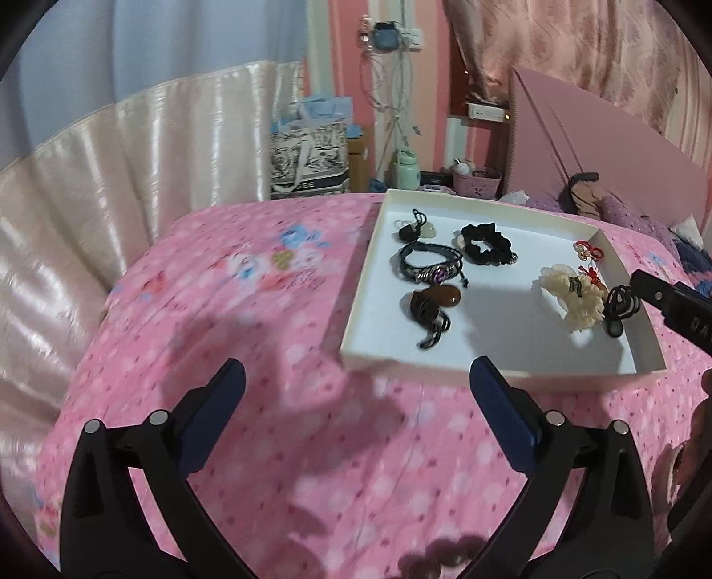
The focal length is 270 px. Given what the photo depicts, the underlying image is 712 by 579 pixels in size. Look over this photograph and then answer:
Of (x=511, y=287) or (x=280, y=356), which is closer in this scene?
(x=280, y=356)

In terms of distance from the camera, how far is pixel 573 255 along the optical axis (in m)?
0.283

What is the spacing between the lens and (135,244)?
12.44 inches

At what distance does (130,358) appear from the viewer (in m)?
0.199

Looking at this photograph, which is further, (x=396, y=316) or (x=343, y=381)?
(x=396, y=316)

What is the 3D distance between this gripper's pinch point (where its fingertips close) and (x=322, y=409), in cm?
7.9

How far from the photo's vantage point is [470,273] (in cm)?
27.0

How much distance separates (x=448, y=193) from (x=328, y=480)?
3.473 ft

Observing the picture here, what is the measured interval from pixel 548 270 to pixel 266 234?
347 millimetres

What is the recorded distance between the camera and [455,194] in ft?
3.296

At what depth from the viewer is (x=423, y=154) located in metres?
1.007

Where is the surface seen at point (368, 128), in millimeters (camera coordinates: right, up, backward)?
(48, 599, -932)

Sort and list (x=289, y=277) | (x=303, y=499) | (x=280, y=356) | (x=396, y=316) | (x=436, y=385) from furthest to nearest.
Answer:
1. (x=289, y=277)
2. (x=396, y=316)
3. (x=280, y=356)
4. (x=436, y=385)
5. (x=303, y=499)

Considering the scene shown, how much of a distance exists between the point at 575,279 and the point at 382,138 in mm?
955

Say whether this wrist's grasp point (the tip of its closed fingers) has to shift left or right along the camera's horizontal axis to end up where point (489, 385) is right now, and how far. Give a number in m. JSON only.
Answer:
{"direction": "right", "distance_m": 0.048}

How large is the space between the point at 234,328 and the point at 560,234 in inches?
16.58

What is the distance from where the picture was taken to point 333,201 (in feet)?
1.209

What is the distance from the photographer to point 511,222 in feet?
1.047

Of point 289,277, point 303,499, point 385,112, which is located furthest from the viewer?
point 385,112

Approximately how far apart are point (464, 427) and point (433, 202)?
0.267 m

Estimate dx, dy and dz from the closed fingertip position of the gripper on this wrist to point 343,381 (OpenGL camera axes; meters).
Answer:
(-0.009, -0.038, -0.068)

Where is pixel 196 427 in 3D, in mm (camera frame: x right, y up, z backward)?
(-47, -43, -64)

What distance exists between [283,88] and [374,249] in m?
0.942

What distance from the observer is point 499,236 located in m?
0.287

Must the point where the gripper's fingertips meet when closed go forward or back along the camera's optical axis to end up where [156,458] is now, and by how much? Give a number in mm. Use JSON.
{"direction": "back", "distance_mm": 86}

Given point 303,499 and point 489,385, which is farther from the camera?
point 303,499

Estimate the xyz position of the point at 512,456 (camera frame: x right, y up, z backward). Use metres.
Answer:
(0.049, -0.053, -0.062)
